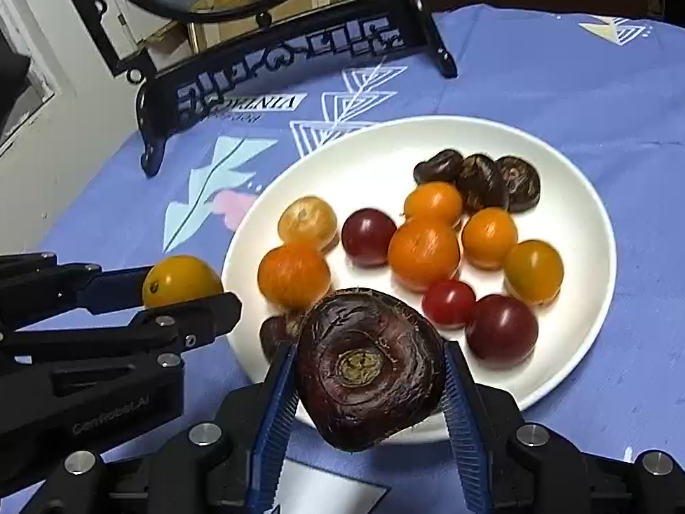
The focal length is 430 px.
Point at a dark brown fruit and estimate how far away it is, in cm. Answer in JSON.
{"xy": [369, 369], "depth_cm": 10.8}
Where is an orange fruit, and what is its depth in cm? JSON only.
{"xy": [424, 255], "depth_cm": 25.0}
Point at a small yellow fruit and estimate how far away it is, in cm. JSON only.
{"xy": [183, 277], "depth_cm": 16.6}
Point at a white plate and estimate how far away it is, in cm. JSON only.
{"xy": [366, 167], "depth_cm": 35.1}
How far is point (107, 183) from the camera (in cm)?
49.2
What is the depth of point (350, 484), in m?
0.21
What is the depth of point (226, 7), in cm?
42.1
